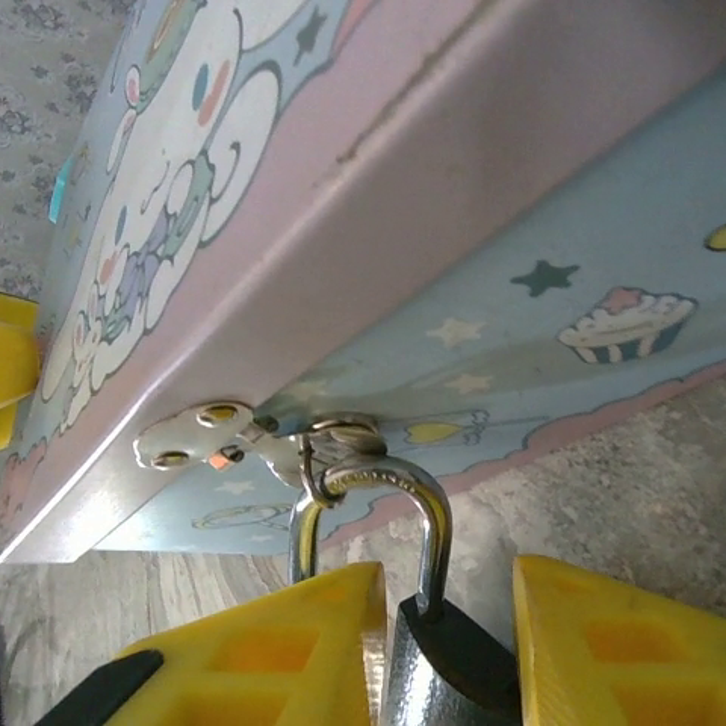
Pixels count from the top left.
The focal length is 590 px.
After a quarter turn to the right, which edge would the tin at (563, 182) be closer to, the bottom or top?
a. bottom
b. top
a
Suppose this photo were printed on window glass so it reads correctly from indoors. Seen from outdoors, is the padlock at (459, 651) to the right or left of the hasp at (207, 434)?
a. left
b. right
a
To centre the hasp at (207, 434) in view, should the wrist camera pan right or left?
a. left
b. right
a
In which direction, right or left, would the tin at (563, 182) travel across the frame if it were taken away from the middle?
a. left
b. right
b
Viewed upside down, would the hasp at (207, 434) look lower in the photo than the padlock at (459, 651)?
a. yes
b. no
a
